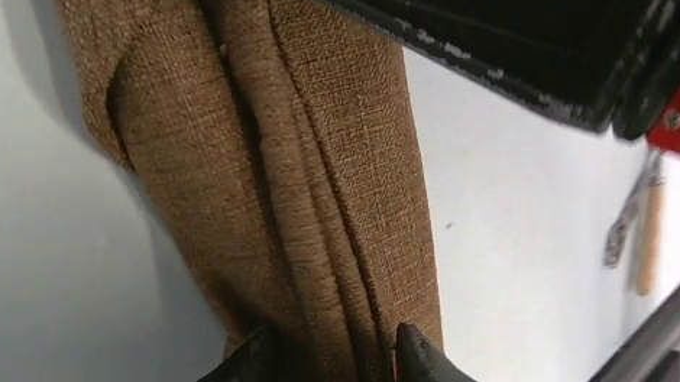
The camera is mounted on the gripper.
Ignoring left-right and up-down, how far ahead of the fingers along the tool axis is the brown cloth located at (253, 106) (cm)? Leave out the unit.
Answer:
2.2
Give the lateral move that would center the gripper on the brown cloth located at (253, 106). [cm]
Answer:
1.7 to the left
